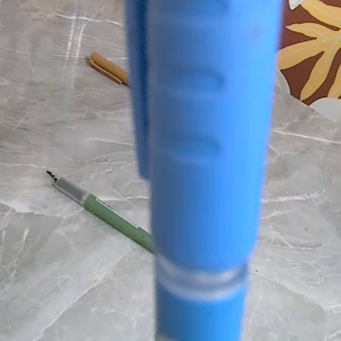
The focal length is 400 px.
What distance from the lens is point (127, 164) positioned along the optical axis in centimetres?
40.0

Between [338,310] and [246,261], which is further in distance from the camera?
[338,310]

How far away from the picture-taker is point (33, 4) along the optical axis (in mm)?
564

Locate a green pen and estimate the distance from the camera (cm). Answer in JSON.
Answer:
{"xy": [103, 213], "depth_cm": 33.9}

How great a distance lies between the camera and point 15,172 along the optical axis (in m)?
0.347

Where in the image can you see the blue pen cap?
(208,12)

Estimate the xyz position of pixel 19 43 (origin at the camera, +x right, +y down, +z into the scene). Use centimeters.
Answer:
(-18.3, -14.6, 48.6)

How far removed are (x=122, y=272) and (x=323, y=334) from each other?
0.176 metres

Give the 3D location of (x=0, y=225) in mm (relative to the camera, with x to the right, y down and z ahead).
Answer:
(-127, 38, 309)

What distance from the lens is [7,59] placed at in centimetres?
45.5

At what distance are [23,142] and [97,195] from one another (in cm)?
8.6

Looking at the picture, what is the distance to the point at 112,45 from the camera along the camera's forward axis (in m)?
0.554

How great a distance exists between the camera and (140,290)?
30.9 cm

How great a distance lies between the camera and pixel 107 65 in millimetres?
495

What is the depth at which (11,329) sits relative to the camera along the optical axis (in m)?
0.262

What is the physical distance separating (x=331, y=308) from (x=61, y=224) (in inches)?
9.71

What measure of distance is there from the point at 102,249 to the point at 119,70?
0.806 ft
